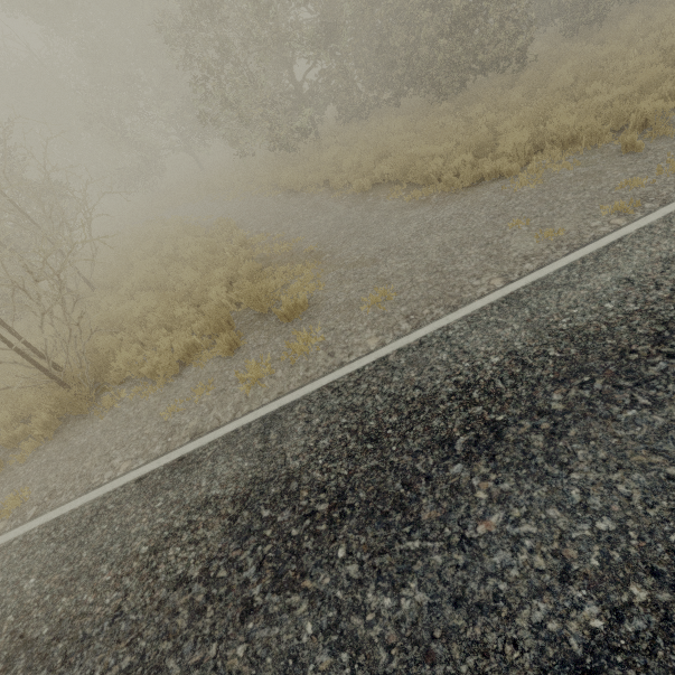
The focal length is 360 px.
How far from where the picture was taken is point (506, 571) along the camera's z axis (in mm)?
2467

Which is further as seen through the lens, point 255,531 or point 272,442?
point 272,442

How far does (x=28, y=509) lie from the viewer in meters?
5.19

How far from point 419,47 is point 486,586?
1871cm

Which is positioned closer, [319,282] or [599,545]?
[599,545]

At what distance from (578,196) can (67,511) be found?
29.8 feet

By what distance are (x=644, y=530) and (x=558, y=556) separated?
57 centimetres

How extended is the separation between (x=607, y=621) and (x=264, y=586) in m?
2.36

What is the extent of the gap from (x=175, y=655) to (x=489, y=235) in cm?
670

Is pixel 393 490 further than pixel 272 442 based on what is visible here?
No

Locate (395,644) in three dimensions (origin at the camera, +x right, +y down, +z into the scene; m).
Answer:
(0.38, 2.01, 2.40)

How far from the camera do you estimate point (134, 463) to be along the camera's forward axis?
5079 millimetres

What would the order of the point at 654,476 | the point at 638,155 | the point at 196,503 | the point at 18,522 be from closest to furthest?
the point at 654,476 < the point at 196,503 < the point at 18,522 < the point at 638,155

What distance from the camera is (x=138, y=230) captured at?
63.3 ft

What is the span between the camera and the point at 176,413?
568 cm

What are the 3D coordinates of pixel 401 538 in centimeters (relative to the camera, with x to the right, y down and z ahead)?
(50, 159, 286)

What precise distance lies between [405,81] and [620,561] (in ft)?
60.4

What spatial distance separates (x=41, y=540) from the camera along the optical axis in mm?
4420

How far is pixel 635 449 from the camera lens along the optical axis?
2.73 metres

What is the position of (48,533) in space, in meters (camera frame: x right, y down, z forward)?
(-3.58, 2.43, 4.47)

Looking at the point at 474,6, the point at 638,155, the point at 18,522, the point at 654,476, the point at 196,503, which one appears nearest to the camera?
the point at 654,476

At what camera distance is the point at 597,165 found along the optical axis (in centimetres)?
670

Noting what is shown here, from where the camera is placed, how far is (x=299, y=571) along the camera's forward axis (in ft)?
9.73
